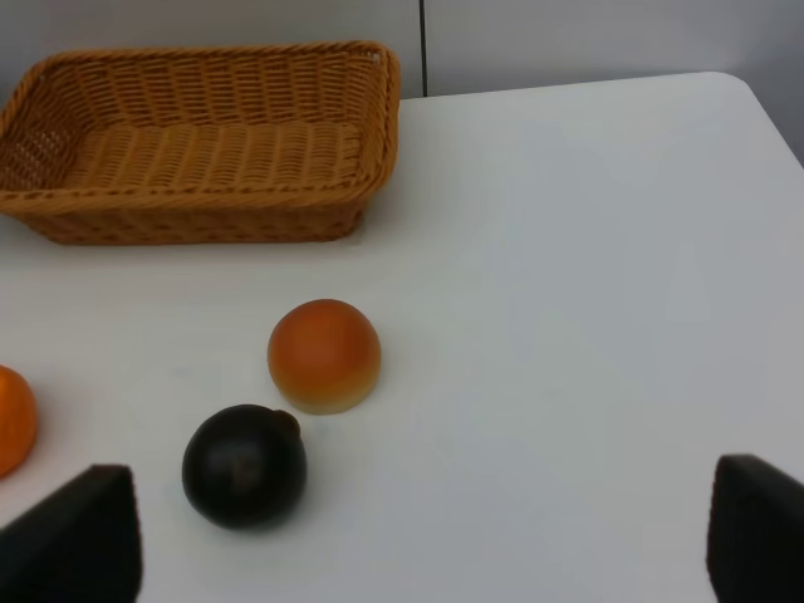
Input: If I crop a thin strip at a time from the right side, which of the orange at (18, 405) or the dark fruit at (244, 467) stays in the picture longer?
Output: the orange
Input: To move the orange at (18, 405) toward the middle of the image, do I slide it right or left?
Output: right
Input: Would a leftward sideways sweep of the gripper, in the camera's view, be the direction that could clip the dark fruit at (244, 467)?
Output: yes
